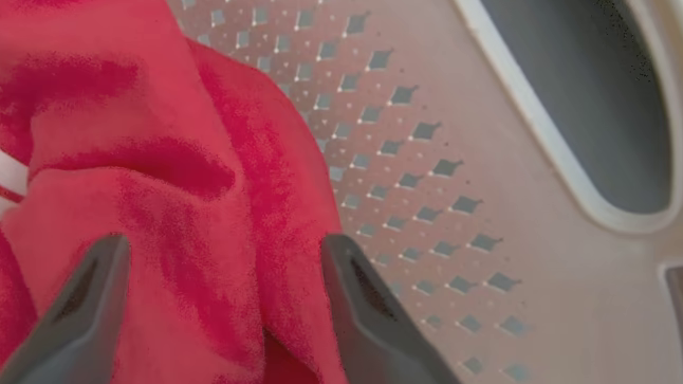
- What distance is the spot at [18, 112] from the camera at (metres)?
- Its depth is about 0.141m.
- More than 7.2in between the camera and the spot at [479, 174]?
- no
